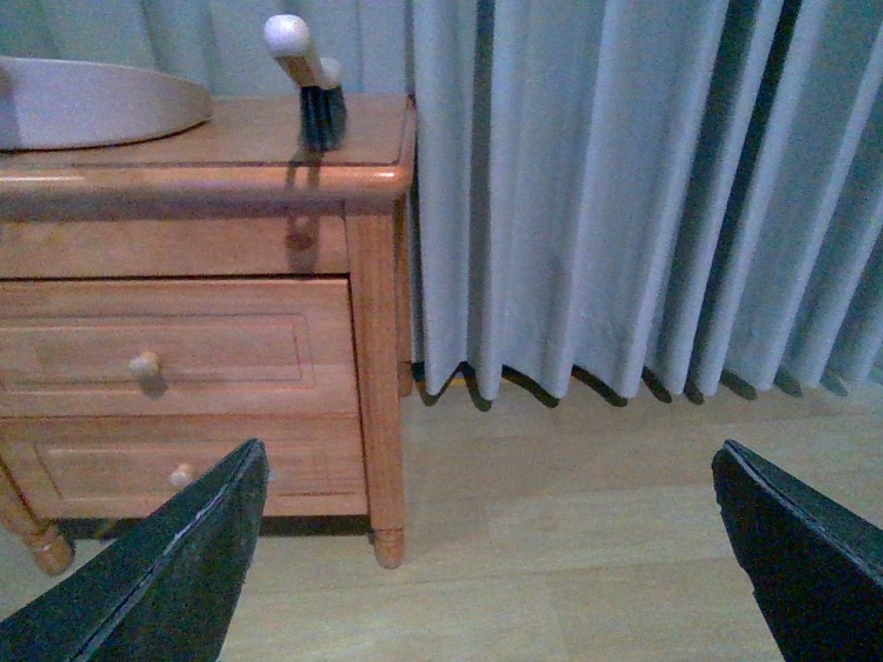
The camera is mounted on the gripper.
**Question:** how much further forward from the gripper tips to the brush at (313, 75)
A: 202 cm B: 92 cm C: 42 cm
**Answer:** C

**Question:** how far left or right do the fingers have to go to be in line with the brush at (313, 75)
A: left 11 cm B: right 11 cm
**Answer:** A

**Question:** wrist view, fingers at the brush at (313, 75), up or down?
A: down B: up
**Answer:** B

